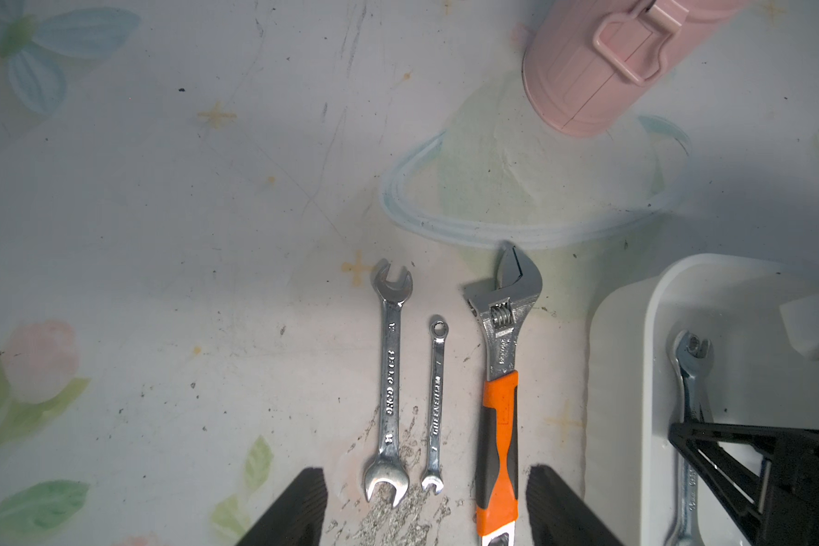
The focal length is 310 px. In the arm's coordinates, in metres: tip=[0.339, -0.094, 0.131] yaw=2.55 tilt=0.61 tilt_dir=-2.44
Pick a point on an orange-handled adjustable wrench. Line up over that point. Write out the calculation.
Orange-handled adjustable wrench: pixel (501, 382)
Going straight down, the gripper lands at: (395, 390)
Error right in the image ≈ 0.072 m
Error up in the image ≈ 0.004 m
Image right, in the arm's axes = (cos(yaw), sin(yaw)) = (cos(2.55), sin(2.55)) = (-0.830, 0.558)
Image up, in the arm's axes = (-sin(yaw), cos(yaw)) = (-0.558, -0.830)
Move = error right × image right + error up × image up = 0.072 × (-0.830, 0.558) + 0.004 × (-0.558, -0.830) = (-0.062, 0.037) m
New position = tip + move = (0.339, -0.094) + (-0.062, 0.037) = (0.277, -0.057) m
Distance to move = √((-0.062)² + 0.037²) = 0.072 m
Lined up to begin with (within 0.02 m)? 0.072 ≥ 0.02, so no
